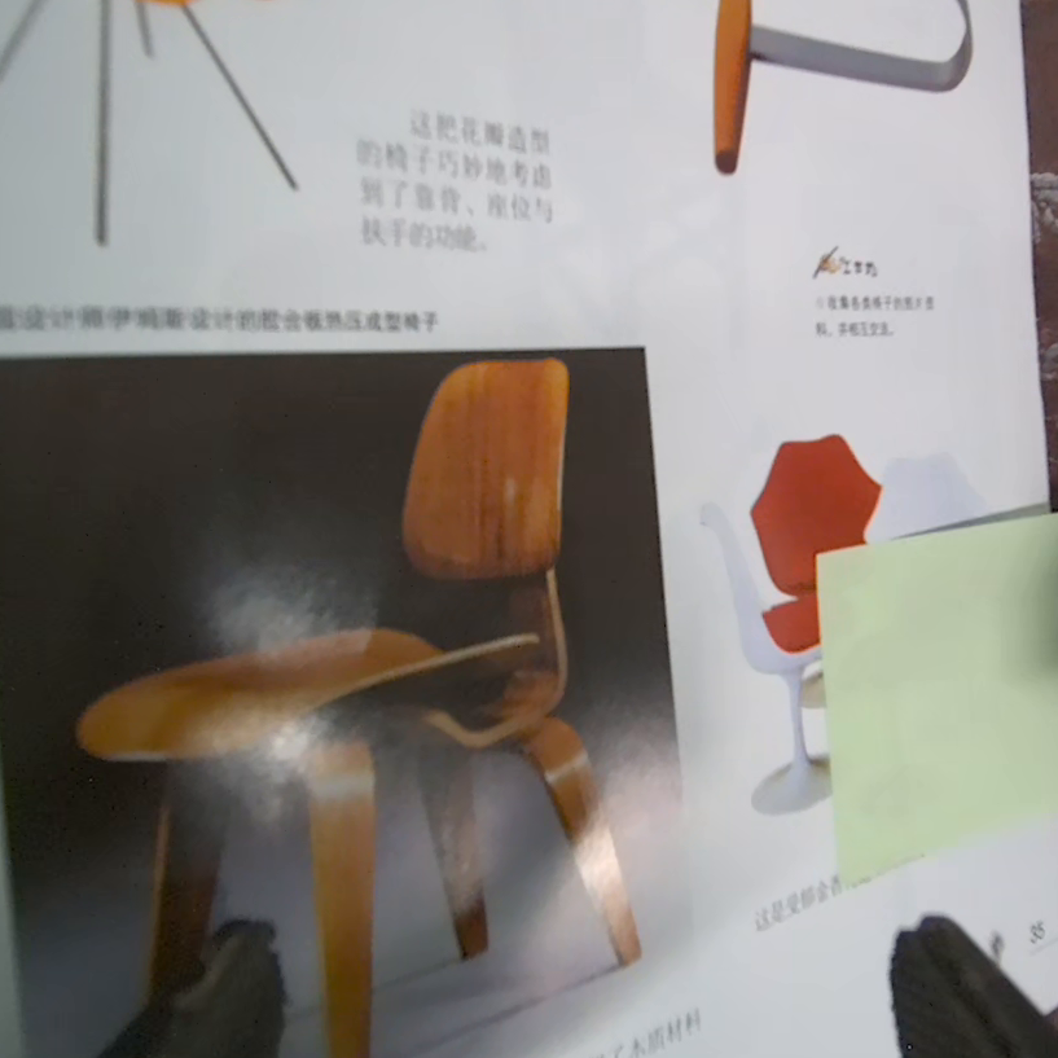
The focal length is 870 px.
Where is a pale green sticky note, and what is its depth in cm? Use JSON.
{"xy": [987, 714], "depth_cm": 16.1}
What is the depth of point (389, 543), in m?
0.10
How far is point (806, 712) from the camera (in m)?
0.14
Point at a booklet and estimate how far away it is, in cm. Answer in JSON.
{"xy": [192, 250], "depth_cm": 9.5}
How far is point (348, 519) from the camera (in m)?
0.10
